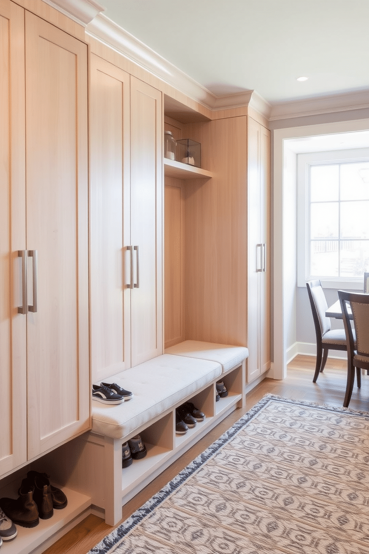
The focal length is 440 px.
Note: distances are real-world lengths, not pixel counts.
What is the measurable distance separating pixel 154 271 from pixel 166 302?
2.12 ft

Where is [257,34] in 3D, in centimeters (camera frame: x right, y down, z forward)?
(44, -145, 262)

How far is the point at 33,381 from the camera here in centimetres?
177

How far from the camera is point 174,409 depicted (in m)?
2.52

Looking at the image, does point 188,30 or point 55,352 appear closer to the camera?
point 55,352

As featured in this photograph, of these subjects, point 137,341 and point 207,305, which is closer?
point 137,341

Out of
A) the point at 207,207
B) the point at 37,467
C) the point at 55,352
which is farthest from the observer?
the point at 207,207

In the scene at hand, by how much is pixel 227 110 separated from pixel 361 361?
2.31 metres

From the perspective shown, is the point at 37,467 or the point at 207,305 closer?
the point at 37,467

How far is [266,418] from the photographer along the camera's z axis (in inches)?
128

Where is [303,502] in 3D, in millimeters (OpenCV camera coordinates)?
(592, 1120, 2176)

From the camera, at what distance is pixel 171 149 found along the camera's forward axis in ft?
10.8

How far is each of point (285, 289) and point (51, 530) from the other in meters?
3.49

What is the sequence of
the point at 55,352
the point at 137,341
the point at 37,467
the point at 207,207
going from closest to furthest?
1. the point at 55,352
2. the point at 37,467
3. the point at 137,341
4. the point at 207,207

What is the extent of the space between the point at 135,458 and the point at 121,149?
5.83 feet

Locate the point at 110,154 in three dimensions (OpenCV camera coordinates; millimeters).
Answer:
(-428, -705, 2529)

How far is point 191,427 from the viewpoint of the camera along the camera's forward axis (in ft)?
9.39

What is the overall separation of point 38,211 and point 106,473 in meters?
1.22

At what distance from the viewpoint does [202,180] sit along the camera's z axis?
379 cm

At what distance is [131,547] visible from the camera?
185 centimetres

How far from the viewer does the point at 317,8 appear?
2334mm

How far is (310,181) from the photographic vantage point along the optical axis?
5.19 meters

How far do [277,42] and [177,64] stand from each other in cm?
69
